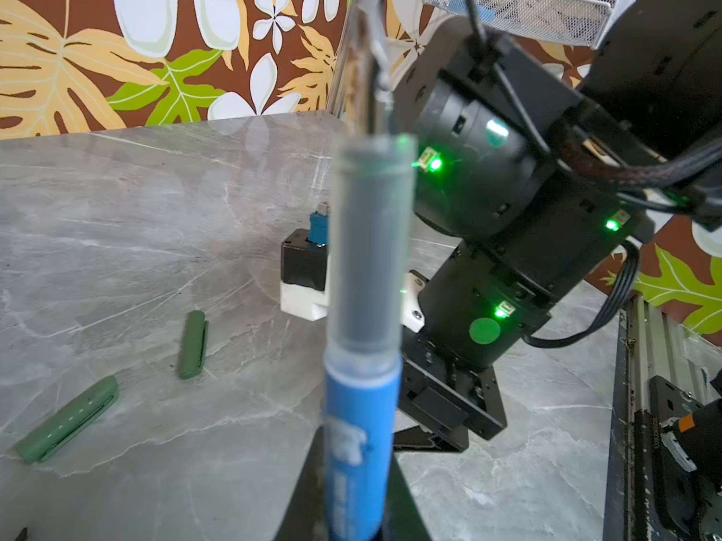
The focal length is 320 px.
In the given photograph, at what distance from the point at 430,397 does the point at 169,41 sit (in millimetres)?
559

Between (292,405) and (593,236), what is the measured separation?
0.23 m

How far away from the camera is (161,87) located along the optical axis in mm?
474

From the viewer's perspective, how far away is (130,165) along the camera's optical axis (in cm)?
40.7

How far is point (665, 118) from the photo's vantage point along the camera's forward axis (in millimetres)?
127

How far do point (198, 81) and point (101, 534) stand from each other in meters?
0.56

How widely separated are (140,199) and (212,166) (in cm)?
12.1

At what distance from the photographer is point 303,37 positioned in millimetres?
624

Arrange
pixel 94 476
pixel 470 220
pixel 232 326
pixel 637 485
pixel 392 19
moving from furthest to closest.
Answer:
pixel 392 19 > pixel 637 485 > pixel 232 326 > pixel 94 476 > pixel 470 220

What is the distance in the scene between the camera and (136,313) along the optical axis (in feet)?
0.90

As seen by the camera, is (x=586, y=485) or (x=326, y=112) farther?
(x=326, y=112)

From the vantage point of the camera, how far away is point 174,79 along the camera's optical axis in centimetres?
48.1

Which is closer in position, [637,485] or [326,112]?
[637,485]

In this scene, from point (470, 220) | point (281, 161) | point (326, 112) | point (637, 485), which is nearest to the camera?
point (470, 220)

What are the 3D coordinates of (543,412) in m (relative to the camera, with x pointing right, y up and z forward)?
(0.189, -0.139, 0.349)

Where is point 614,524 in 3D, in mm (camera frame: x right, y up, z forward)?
(217, -204, 291)

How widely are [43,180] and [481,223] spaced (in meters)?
0.46

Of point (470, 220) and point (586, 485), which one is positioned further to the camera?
point (586, 485)

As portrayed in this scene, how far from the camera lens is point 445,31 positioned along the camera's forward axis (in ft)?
0.42

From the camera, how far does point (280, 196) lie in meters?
0.46

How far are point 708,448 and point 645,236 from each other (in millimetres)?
331

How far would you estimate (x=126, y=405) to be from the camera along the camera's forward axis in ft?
0.74

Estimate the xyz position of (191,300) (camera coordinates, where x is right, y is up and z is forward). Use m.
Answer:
(-0.161, -0.026, 0.302)
